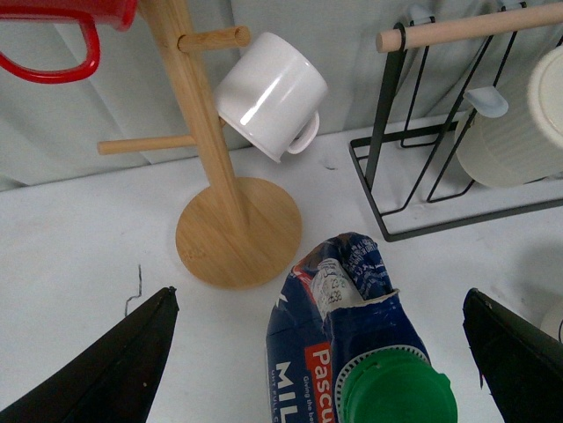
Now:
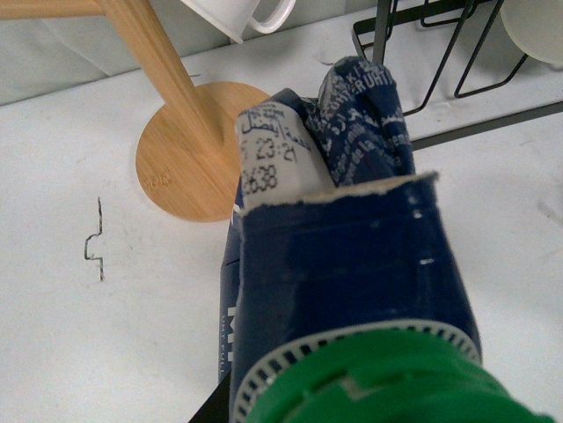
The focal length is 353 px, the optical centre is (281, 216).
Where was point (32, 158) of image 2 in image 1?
[81, 227]
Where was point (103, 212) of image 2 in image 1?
[142, 278]
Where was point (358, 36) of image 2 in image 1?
[354, 149]
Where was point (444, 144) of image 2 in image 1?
[420, 237]
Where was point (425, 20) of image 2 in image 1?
[404, 142]
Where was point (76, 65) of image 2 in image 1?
[130, 157]
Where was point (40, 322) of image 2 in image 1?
hidden
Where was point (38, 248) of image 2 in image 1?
[83, 305]
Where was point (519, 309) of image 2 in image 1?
hidden
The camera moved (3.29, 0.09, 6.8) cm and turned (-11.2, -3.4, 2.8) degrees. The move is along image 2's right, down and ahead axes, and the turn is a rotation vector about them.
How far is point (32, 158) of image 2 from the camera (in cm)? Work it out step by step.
Same point in image 1: (81, 227)
Lens distortion: small
Without the rotation = (81, 227) rotated by (11.2, 3.4, -2.8) degrees = (105, 167)
Shift in x = 105 − 32 = 73 px
Pixels from centre = 105 − 281 = -176 px
Depth = (focal length × move right − pixels from centre × move ahead) / shift = (353 × 3.29 − (-176) × 6.8) / 73 = (1161.37 − (-1196.8)) / 73 = 2358.17 / 73 = 32.3 cm
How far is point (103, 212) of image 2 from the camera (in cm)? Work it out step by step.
Same point in image 1: (142, 278)
Lens distortion: small
Without the rotation = (142, 278) rotated by (11.2, 3.4, -2.8) degrees = (169, 214)
Shift in x = 169 − 103 = 66 px
Pixels from centre = 169 − 281 = -112 px
Depth = (focal length × move right − pixels from centre × move ahead) / shift = (353 × 3.29 − (-112) × 6.8) / 66 = (1161.37 − (-761.6)) / 66 = 1922.97 / 66 = 29.1 cm
